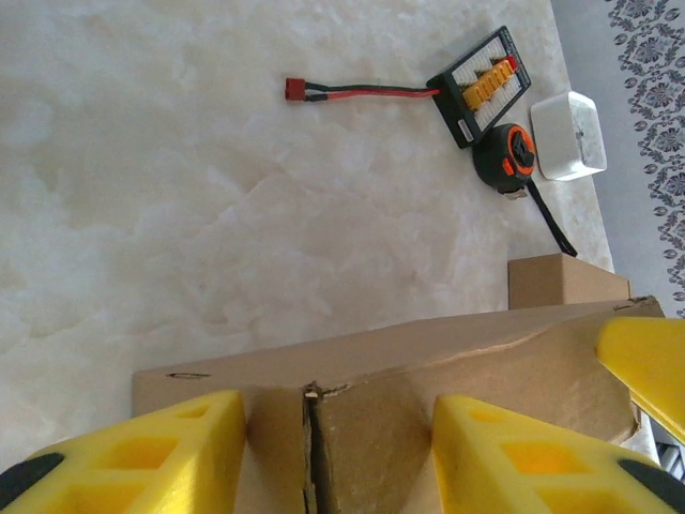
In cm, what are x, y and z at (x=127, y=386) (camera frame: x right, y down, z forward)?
(-9.6, 5.8, 19.4)

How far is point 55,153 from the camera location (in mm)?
189

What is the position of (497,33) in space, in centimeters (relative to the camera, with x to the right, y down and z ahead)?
(16.0, -22.3, 41.1)

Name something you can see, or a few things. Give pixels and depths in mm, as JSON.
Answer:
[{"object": "red-tipped lead", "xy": [354, 92], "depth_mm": 295}]

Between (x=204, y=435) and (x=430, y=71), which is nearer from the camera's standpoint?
(x=204, y=435)

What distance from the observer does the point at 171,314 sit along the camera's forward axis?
0.210 m

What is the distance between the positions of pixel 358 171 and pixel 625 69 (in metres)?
0.499

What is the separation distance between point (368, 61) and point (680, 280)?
1.750 feet

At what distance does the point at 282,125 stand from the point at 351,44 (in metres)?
0.100

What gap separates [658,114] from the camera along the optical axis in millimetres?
545

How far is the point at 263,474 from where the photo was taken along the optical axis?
0.310ft

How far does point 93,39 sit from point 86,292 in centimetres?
12.5

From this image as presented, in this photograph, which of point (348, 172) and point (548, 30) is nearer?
point (348, 172)

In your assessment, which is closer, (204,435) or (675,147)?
(204,435)

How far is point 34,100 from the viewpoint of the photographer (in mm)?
186

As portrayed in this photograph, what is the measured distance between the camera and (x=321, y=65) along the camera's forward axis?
291 millimetres

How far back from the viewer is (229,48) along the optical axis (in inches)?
9.82

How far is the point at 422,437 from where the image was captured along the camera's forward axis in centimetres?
9.5
